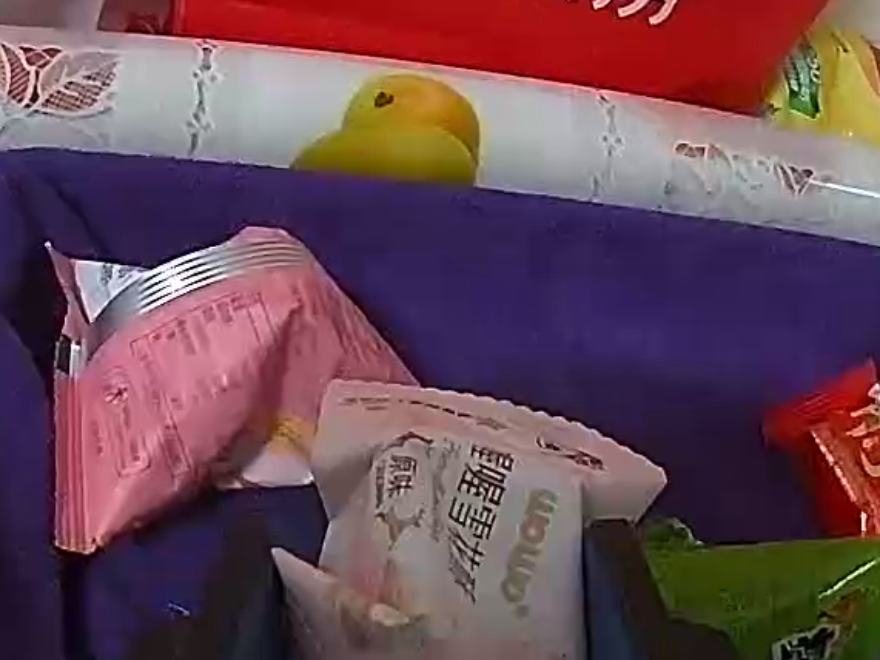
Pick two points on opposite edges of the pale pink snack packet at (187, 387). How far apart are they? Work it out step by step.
Physical size ≈ 7.7 cm
Endpoints: (56, 405), (400, 359)
Apparent size = √((400 − 56)² + (405 − 359)²) = 347 px
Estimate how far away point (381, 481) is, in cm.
11.7
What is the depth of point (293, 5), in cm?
29.4
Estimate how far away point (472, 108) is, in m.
0.269
